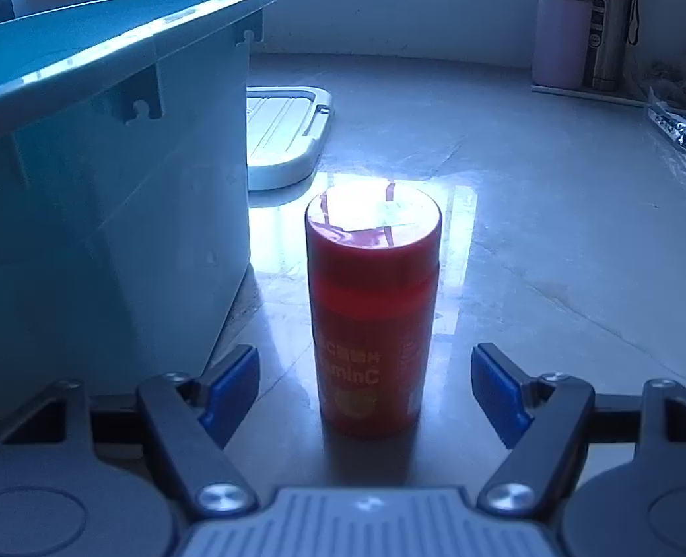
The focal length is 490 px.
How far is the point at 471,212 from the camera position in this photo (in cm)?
37.0

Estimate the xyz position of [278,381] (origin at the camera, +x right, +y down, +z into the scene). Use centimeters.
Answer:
(-3.3, 5.2, 24.5)

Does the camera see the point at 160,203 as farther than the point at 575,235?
No

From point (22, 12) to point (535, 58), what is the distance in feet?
3.498

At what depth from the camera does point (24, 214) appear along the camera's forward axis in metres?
0.107

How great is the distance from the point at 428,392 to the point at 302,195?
0.214m

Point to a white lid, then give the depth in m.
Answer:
(284, 131), 0.455 m

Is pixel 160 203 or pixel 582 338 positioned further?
pixel 582 338

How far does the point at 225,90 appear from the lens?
20.8 centimetres

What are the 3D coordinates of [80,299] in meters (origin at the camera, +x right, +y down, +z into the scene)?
(-0.080, 0.008, 0.136)

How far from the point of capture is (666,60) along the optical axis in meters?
0.619

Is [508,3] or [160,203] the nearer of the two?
[160,203]

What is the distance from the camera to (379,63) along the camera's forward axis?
2.412ft

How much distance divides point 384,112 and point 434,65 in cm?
24.6

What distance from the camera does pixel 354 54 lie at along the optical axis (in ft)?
2.568

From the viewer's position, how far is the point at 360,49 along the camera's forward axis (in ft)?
2.535

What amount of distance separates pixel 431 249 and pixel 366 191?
35 mm

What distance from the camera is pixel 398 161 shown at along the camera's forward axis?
0.443 meters
